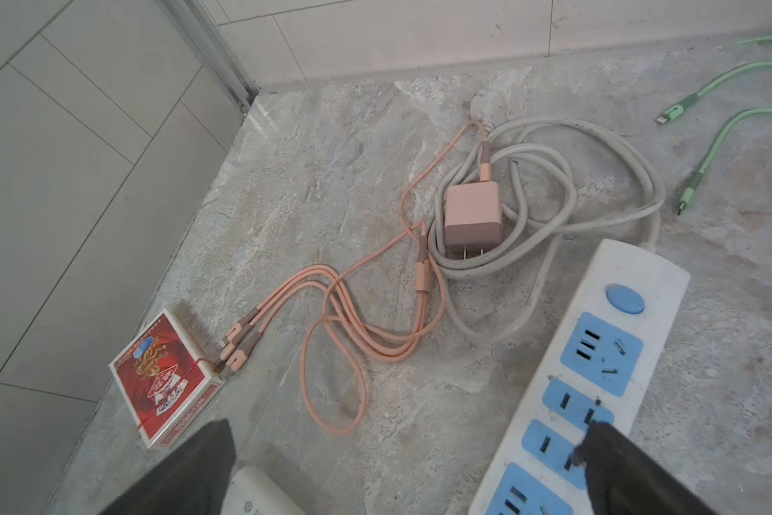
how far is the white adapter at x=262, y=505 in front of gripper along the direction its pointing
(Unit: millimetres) Moving straight along its axis, the tool tip reaches the level of the white adapter at x=262, y=505 after 60 millimetres.
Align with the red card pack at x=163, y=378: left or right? To center on the red card pack at x=163, y=378, the arm must translate left.
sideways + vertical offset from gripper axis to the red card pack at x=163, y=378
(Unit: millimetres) Aligning the claw with the red card pack at x=163, y=378 in gripper coordinates takes 186 millimetres left and 139 millimetres down.
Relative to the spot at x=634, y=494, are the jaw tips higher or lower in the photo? The jaw tips are higher in the photo.
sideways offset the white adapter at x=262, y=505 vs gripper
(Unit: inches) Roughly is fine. In the left-right direction, the white adapter at x=262, y=505 is displaced from the claw by 3 inches left.
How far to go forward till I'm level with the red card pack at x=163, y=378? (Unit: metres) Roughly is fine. The approach depth from the fingertips to the red card pack at x=163, y=378 is about 0.14 metres.
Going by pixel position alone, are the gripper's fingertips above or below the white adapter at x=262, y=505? In the shot, the gripper's fingertips are above the white adapter at x=262, y=505.
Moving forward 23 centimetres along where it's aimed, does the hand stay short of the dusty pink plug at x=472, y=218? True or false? False
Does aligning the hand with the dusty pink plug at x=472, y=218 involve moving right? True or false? True
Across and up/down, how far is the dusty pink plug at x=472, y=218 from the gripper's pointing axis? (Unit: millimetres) The alignment correction needed for the dusty pink plug at x=472, y=218 in the gripper's own frame is 46 millimetres right and 33 millimetres down.
